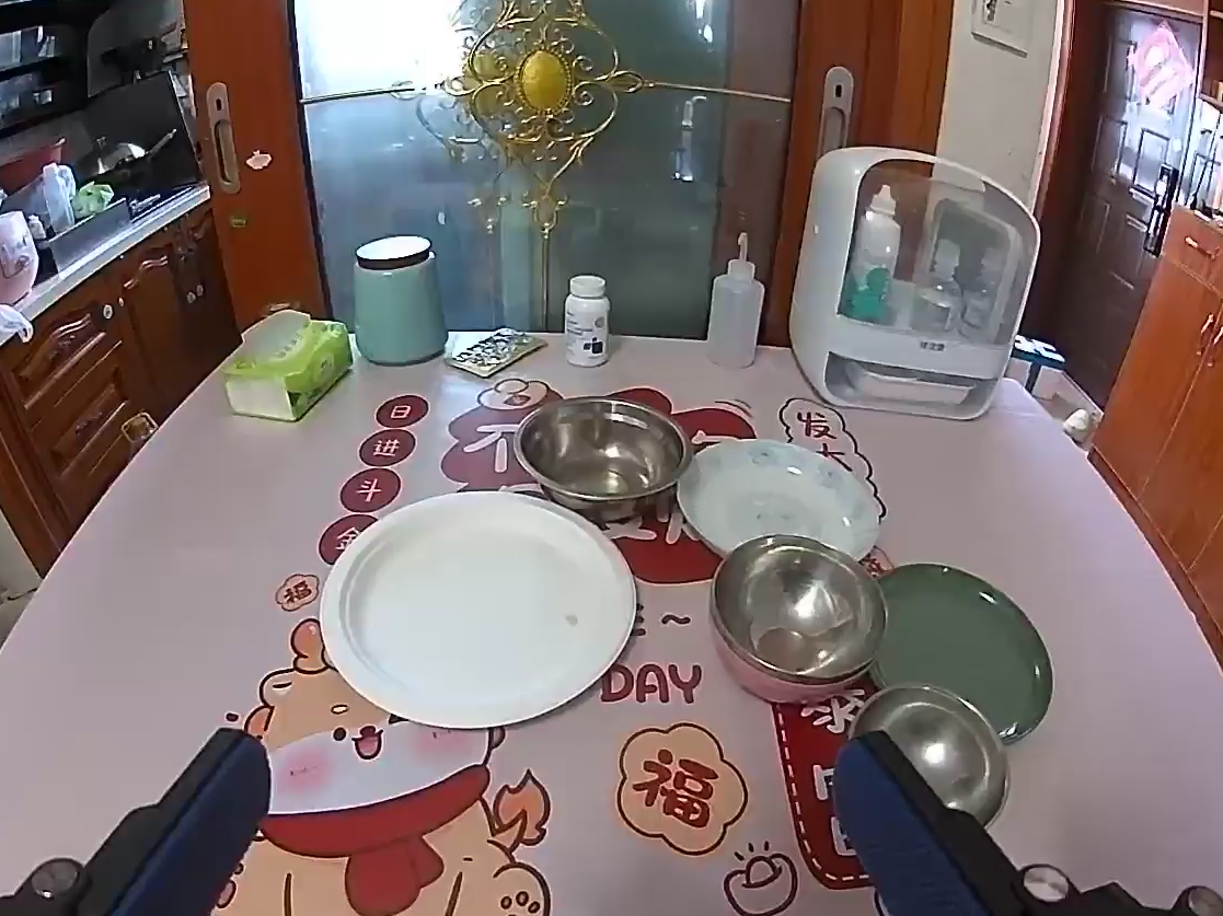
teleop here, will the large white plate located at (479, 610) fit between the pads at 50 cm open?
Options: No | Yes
Yes
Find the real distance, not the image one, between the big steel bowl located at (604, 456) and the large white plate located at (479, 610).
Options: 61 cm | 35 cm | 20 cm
20 cm
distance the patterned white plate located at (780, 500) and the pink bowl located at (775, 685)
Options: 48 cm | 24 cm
24 cm
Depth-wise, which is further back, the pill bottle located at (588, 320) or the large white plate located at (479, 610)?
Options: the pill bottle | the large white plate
the pill bottle
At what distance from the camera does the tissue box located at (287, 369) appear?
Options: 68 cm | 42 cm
68 cm
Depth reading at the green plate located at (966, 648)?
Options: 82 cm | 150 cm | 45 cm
45 cm
